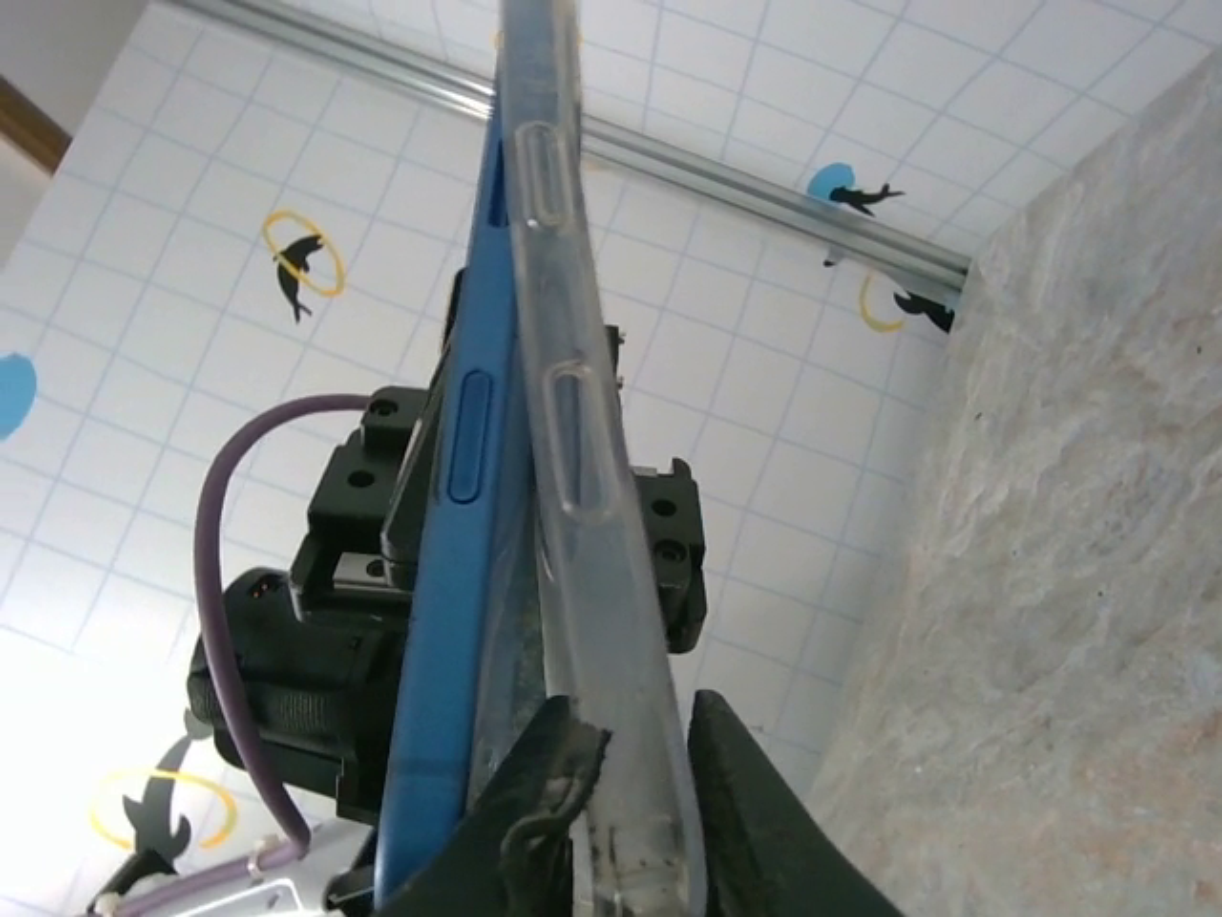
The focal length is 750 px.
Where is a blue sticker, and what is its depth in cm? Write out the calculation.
Location: (20, 381)
Opposite edges: (18, 354), (18, 426)
Size in the image = 426 - 354 = 72 px
True size ≈ 7.5 cm
Distance from the camera = focal length · true size / size in the image = 750 · 7.5 / 72 = 78.1 cm
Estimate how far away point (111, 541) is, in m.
0.74
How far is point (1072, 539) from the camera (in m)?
0.44
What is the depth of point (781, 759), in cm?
74.0
